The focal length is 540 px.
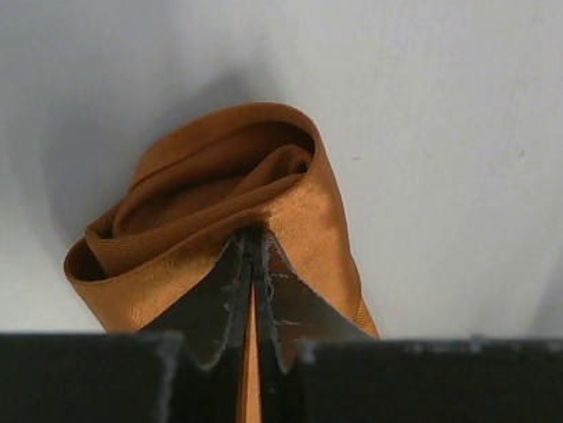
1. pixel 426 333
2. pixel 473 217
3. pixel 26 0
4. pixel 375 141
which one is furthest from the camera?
pixel 426 333

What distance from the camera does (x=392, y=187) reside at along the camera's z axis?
20.8 cm

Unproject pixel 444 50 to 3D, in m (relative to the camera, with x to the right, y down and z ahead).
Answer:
(0.056, -0.056, 0.185)

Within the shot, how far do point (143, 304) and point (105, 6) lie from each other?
7.5 centimetres

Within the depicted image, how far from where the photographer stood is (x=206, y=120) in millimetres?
144

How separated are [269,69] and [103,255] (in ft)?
0.230

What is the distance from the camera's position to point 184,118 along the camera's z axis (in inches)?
5.95

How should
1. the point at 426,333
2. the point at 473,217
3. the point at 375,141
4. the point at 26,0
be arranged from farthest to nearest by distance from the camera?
1. the point at 426,333
2. the point at 473,217
3. the point at 375,141
4. the point at 26,0

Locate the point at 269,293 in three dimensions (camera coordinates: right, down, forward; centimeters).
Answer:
(-0.2, 1.5, 9.9)

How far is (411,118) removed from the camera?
0.637 feet

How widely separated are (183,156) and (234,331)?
74 mm

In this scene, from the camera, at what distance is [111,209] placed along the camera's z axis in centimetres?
15.1

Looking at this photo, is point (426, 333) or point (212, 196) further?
point (426, 333)

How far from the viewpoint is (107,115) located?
0.459ft

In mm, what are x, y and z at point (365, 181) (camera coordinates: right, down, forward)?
(31, -11, 199)

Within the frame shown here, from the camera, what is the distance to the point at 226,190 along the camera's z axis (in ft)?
0.498

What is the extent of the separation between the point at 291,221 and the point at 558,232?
0.198 meters

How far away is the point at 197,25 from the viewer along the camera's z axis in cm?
13.9

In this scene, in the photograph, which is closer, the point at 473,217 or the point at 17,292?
the point at 17,292

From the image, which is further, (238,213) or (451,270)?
(451,270)

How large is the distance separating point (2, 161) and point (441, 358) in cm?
12.9

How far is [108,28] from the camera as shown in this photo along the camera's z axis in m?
0.129

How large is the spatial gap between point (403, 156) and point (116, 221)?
0.357 ft
